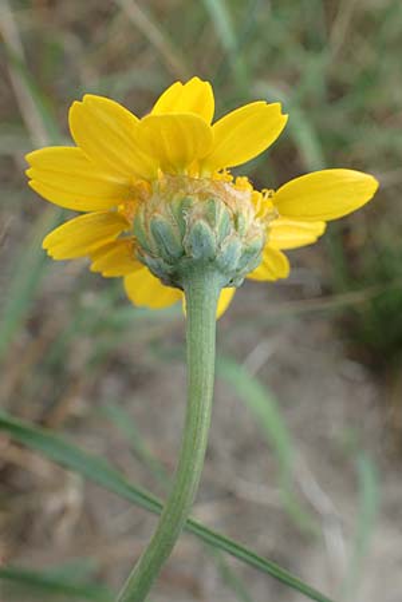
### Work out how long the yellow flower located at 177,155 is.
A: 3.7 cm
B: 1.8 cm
A

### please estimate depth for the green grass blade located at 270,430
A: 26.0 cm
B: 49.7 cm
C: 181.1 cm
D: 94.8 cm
A

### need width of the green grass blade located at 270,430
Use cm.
0.4 cm.

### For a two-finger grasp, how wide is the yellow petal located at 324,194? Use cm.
0.5 cm.

